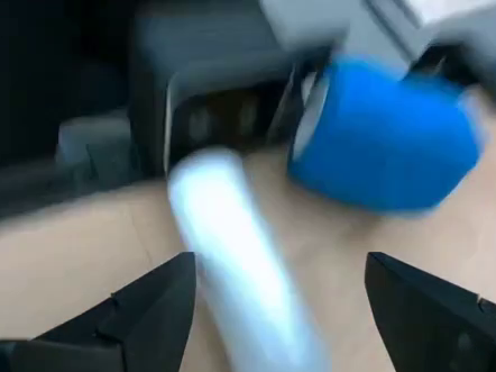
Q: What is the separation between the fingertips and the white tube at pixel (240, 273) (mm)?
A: 12 millimetres
